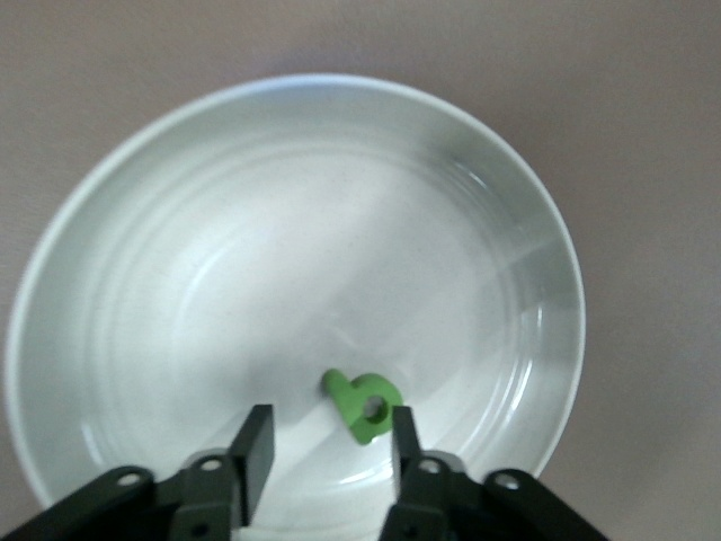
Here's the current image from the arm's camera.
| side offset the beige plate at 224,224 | 3.6cm left |
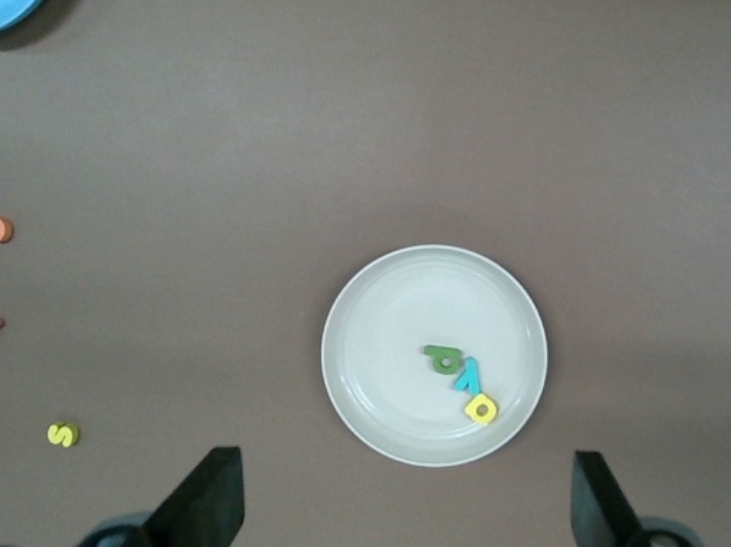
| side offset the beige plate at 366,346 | 6.1cm left |
